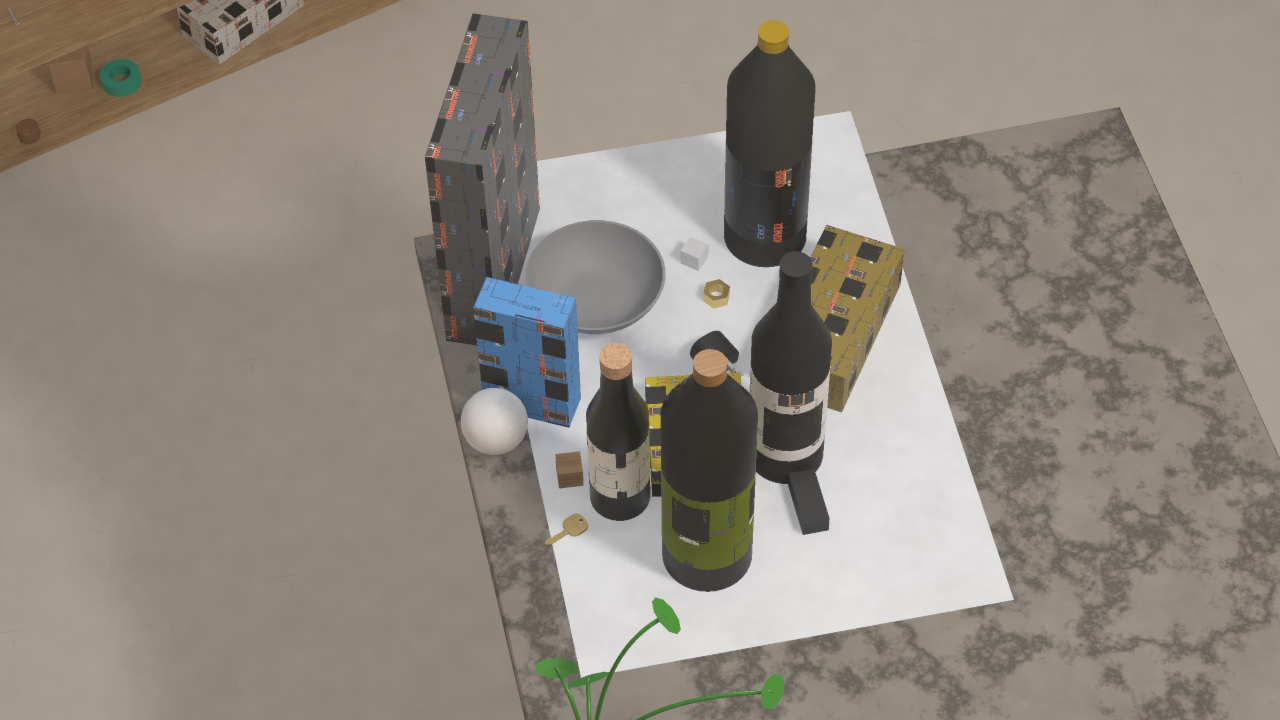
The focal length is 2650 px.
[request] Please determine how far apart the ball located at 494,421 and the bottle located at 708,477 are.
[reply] 0.29 m.
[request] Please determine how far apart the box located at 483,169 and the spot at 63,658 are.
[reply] 1.18 m.
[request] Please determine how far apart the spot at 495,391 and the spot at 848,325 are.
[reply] 0.36 m.
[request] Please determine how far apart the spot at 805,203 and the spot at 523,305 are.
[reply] 0.36 m.
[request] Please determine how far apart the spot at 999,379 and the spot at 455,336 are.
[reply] 0.56 m.
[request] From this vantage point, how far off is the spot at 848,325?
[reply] 2.67 m.
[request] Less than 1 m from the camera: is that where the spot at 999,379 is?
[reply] No.
